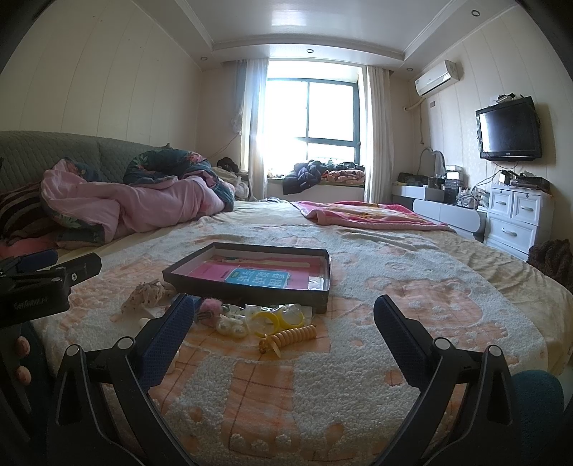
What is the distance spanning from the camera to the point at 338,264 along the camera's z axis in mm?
537

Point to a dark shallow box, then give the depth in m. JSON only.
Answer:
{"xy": [250, 291], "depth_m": 0.329}

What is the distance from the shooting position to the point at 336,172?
2986mm

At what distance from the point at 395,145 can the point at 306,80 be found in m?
1.907

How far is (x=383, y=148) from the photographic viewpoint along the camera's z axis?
8.852 ft

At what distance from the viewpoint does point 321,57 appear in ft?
7.917

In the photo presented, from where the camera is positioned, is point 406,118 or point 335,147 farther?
point 335,147

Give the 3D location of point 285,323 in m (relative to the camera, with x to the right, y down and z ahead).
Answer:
(0.002, 0.110, 0.261)

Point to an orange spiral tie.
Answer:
[290,337]

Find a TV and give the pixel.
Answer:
(508,129)

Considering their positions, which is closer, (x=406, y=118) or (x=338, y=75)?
(x=406, y=118)

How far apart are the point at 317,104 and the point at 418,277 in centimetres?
370.6

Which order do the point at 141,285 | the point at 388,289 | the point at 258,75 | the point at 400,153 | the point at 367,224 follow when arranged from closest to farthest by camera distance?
the point at 141,285 < the point at 388,289 < the point at 367,224 < the point at 258,75 < the point at 400,153

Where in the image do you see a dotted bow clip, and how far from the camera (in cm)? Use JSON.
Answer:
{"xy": [148, 294], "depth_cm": 27.5}

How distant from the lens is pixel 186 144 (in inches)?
103.62

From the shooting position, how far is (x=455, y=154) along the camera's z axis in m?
1.825

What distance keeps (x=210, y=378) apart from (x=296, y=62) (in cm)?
372.0

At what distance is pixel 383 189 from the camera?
283.8cm

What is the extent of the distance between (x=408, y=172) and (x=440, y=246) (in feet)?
8.822

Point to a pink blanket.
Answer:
[365, 215]

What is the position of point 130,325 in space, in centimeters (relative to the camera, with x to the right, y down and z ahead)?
(-22.2, 12.9, 24.1)

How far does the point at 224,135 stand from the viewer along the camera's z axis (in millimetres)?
2876

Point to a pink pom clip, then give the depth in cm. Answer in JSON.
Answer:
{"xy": [209, 308], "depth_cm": 26.8}
